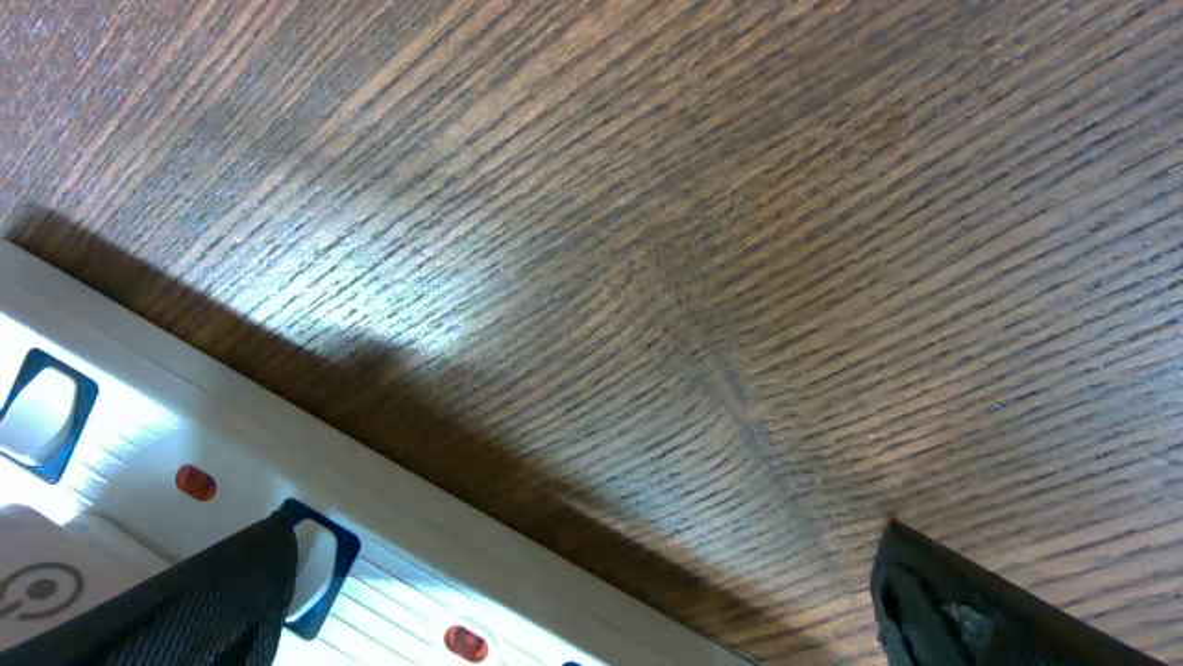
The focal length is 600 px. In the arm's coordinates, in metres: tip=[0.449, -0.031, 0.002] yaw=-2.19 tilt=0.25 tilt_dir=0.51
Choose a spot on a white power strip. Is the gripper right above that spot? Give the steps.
White power strip: at (450, 572)
Going straight down, the gripper lands at: (603, 499)
Error right in the picture: about -0.022 m
Error up in the picture: about -0.006 m
Picture right, in the arm's axes = (cos(yaw), sin(yaw)) = (cos(-2.19), sin(-2.19)) = (-0.580, -0.814)
Picture up, in the arm's axes = (-sin(yaw), cos(yaw)) = (0.814, -0.580)
Move = error right * picture right + error up * picture up = -0.022 * (-0.580, -0.814) + (-0.006) * (0.814, -0.580) = (0.008, 0.021) m
Goal = tip + move = (0.449, -0.031) + (0.008, 0.021) = (0.457, -0.010) m
Distance to move = sqrt(0.008^2 + 0.021^2) = 0.022 m
Lined up (within 0.02 m)? 0.022 >= 0.02, so no
